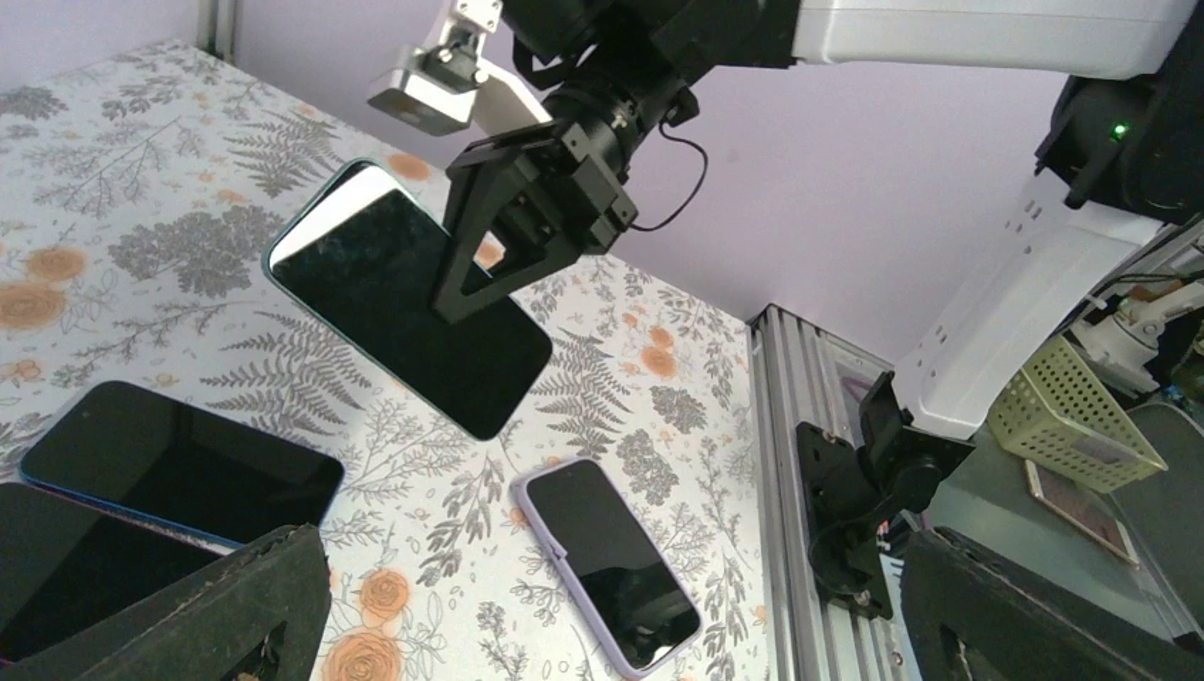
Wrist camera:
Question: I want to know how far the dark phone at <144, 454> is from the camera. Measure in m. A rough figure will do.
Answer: 0.34 meters

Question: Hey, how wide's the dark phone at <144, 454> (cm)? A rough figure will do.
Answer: 7 centimeters

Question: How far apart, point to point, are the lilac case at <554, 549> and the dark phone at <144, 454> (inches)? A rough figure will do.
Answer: 10 inches

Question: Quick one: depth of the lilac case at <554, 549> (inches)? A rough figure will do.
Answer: 16 inches

